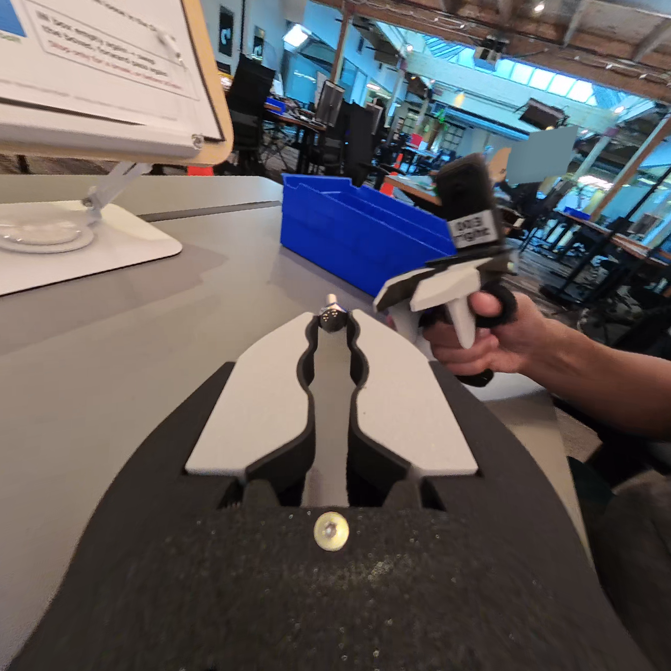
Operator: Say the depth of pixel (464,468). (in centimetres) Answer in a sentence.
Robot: It's about 6.3 centimetres away.
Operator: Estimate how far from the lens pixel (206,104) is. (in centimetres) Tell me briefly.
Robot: 29.7 centimetres from the camera.
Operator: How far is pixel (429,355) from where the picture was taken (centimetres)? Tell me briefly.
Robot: 34.6 centimetres, roughly.
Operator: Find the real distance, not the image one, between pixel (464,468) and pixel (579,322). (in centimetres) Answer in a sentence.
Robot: It's about 342.8 centimetres.
